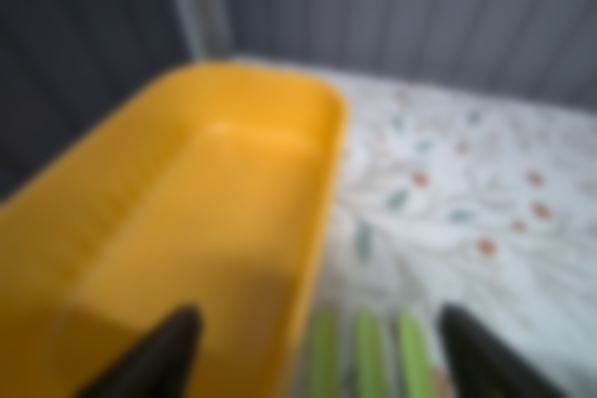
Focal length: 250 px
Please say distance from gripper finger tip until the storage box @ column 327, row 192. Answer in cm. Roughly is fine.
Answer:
6 cm, roughly.
